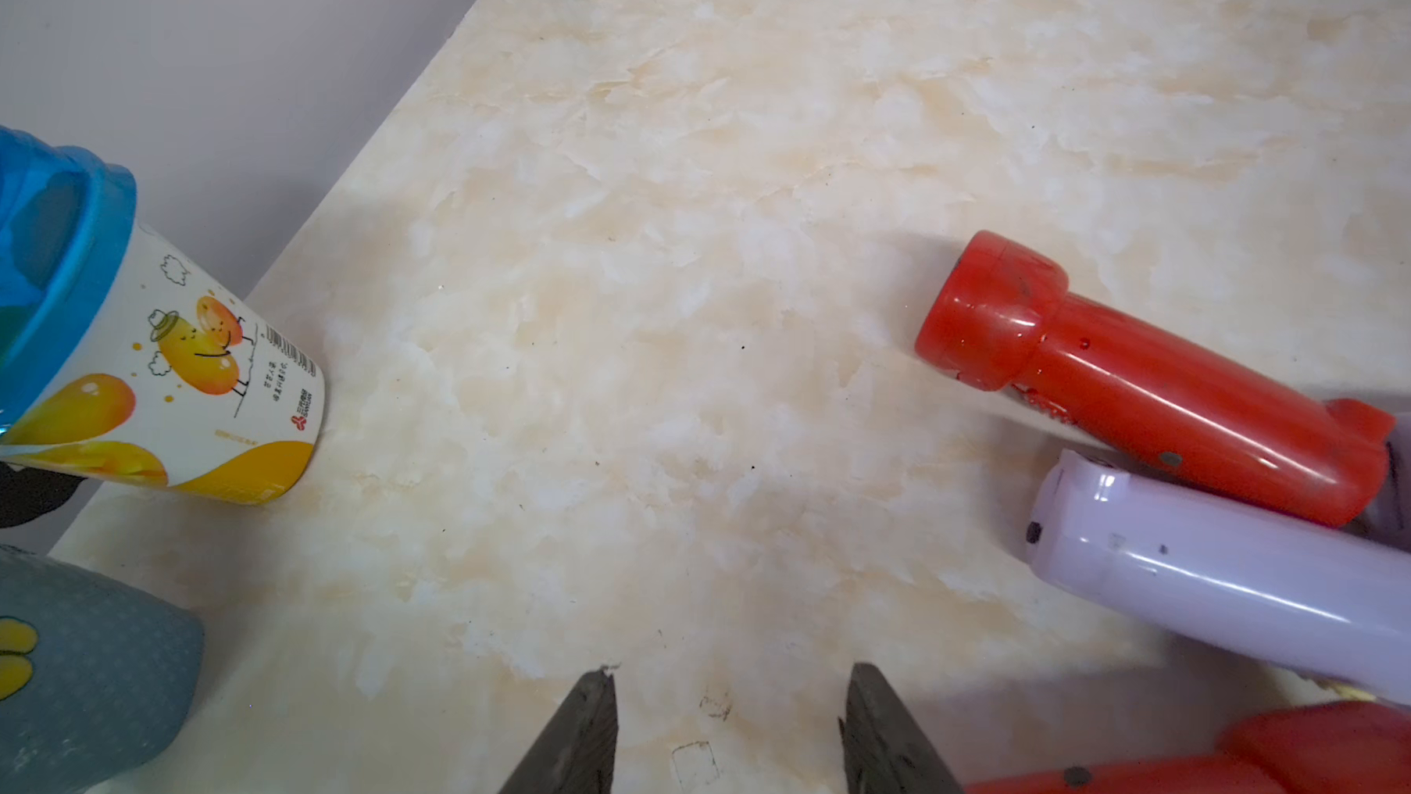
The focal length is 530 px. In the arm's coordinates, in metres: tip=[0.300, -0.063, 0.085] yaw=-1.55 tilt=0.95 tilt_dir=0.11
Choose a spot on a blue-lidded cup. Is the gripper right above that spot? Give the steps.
Blue-lidded cup: pixel (169, 377)
Where the gripper would land: (748, 699)
Offset right in the picture ≈ -0.177 m
Offset up in the picture ≈ 0.085 m
Picture right, in the arm's axes = (cos(yaw), sin(yaw)) = (cos(-1.55), sin(-1.55)) = (0.021, -1.000)
Picture up, in the arm's axes = (-sin(yaw), cos(yaw)) = (1.000, 0.021)
Move = offset right × picture right + offset up × picture up = -0.177 × (0.021, -1.000) + 0.085 × (1.000, 0.021) = (0.081, 0.179) m
Target = tip + move = (0.300, -0.063) + (0.081, 0.179) = (0.381, 0.116) m
Distance to move = √(0.081² + 0.179²) = 0.196 m
Lined up (within 0.02 m)? 0.196 ≥ 0.02, so no
